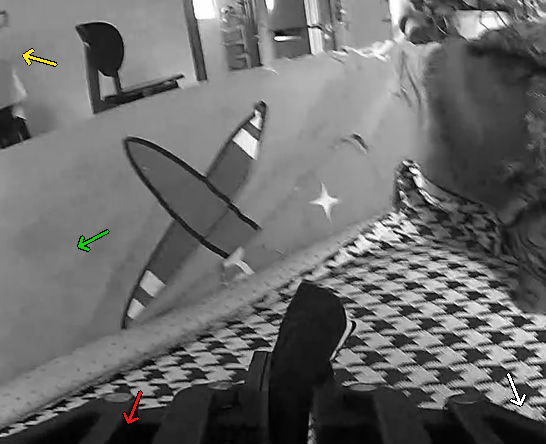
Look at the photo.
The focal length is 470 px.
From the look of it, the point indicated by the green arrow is 34 centimetres from the camera.
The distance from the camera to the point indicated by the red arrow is 8 centimetres.
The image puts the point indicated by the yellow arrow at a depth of 340 centimetres.
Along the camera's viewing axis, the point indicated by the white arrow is 23 centimetres out.
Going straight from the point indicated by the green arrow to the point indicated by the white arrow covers 32 centimetres.
